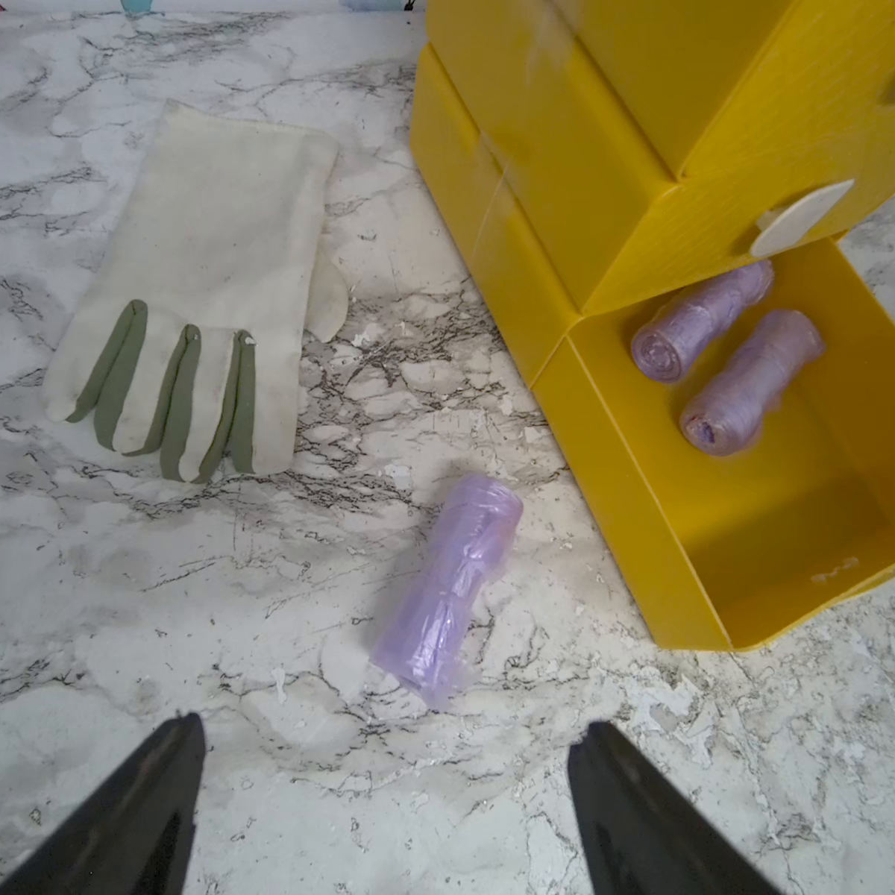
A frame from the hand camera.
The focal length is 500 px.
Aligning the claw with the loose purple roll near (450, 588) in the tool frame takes 3.3cm right and 7.5cm down.
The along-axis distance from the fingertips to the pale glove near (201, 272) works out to 27.6cm.
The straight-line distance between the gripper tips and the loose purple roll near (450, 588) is 15.2cm.
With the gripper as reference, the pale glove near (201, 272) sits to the left.
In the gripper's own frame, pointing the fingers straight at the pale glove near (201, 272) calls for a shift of 11.6cm left and 4.1cm up.
